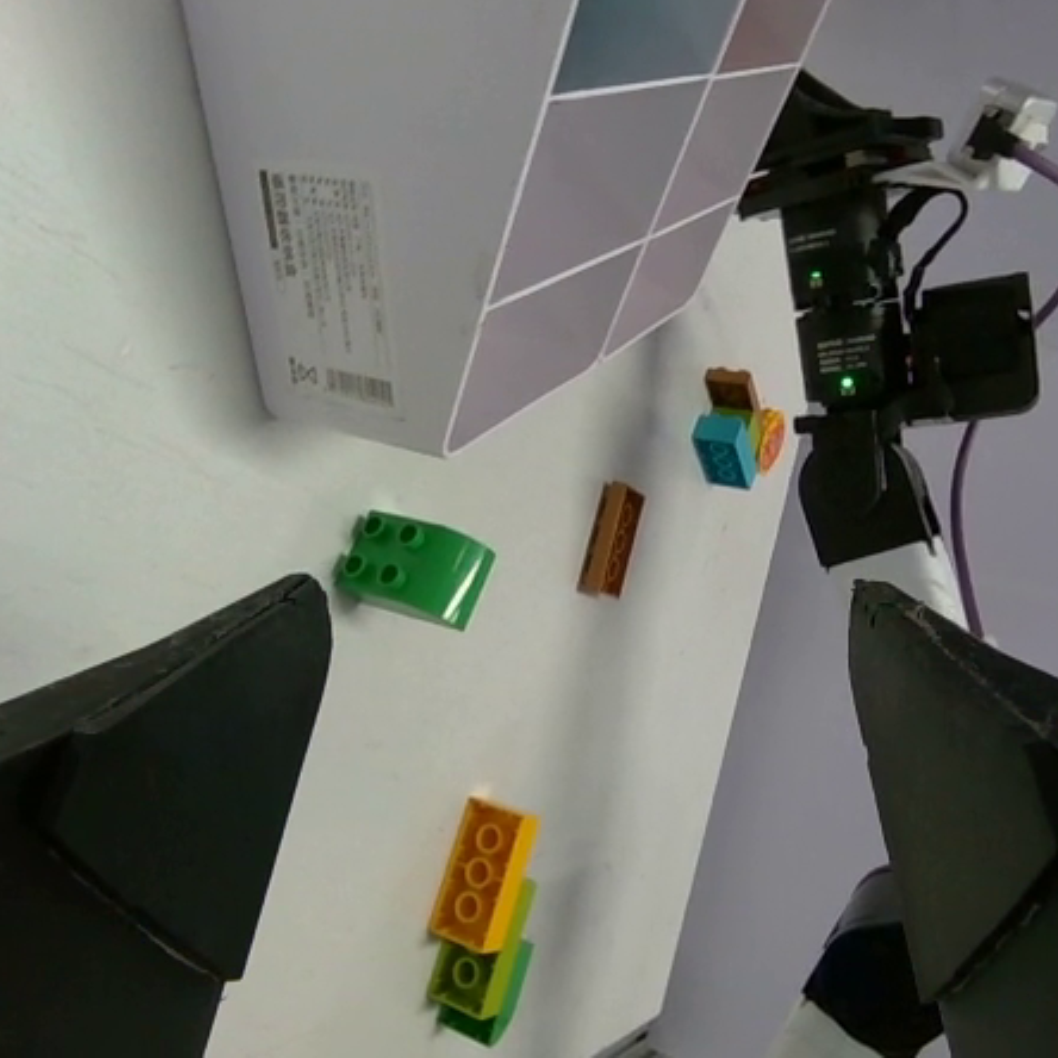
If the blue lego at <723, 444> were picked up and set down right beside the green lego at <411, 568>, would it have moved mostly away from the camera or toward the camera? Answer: toward the camera
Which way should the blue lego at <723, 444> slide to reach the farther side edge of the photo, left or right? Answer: left
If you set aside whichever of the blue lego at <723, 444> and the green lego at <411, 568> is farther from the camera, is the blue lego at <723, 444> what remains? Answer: no
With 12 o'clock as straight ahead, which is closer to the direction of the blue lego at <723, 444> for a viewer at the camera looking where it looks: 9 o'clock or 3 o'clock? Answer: 3 o'clock
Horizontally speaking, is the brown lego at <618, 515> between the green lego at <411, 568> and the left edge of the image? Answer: no
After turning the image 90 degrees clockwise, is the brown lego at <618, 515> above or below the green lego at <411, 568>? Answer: below
